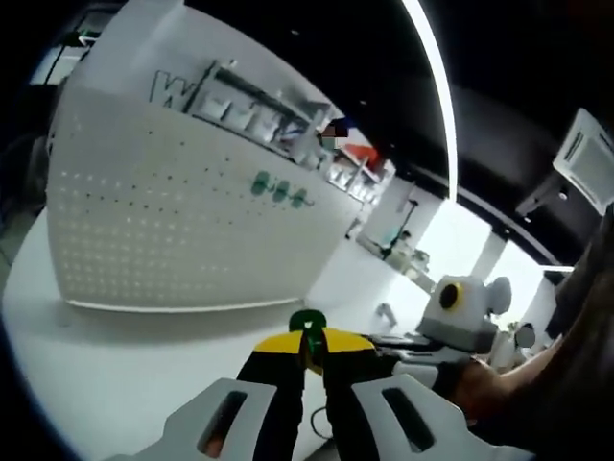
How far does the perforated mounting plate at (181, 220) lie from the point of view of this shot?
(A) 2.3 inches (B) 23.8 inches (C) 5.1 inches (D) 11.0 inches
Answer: D
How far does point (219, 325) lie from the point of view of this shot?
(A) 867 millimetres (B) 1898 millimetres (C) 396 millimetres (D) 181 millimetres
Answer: C
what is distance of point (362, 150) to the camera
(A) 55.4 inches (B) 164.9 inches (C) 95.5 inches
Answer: B
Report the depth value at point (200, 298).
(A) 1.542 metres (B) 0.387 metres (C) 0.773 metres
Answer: B
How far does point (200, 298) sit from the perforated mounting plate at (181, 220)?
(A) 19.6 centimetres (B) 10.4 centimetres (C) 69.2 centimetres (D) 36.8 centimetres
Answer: A
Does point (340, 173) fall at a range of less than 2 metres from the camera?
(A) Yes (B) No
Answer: B
